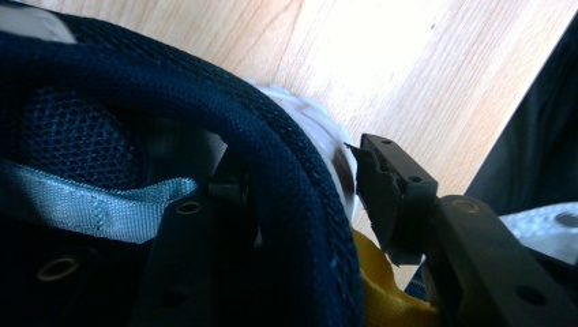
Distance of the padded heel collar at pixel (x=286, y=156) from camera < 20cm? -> Yep.
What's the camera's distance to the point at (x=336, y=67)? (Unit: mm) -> 136mm.
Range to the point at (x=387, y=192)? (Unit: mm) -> 85mm.
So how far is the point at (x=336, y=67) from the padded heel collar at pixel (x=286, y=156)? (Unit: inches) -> 3.0in.
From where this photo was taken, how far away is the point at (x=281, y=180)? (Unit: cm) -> 7.4cm.
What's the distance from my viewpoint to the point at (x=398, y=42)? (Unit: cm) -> 13.9cm.
